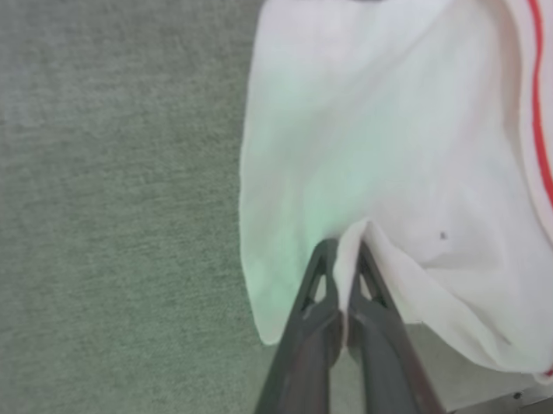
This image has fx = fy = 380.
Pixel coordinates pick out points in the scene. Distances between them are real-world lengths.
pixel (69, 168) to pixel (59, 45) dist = 2.9 centimeters
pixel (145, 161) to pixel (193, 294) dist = 3.9 centimeters
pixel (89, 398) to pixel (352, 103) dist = 11.7 centimeters
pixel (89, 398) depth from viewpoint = 12.5 centimeters
